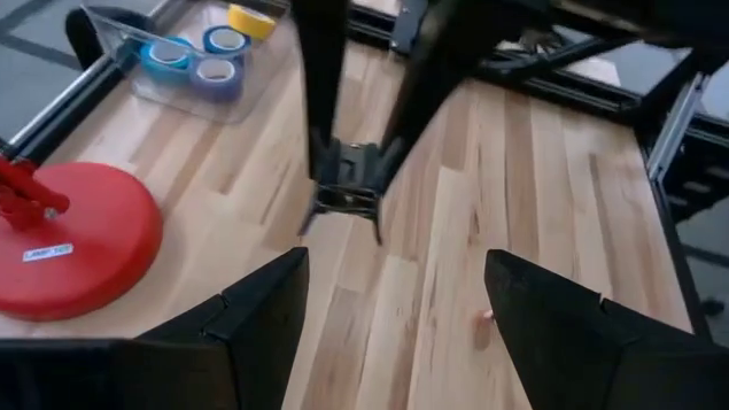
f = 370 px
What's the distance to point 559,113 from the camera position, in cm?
59.3

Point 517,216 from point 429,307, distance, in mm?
174

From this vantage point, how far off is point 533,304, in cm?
8.2

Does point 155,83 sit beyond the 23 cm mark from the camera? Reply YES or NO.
YES

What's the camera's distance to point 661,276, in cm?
45.0

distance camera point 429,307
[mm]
372

